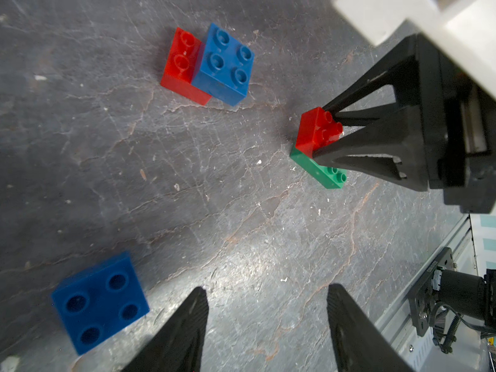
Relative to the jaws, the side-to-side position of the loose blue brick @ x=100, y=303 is 8cm left.
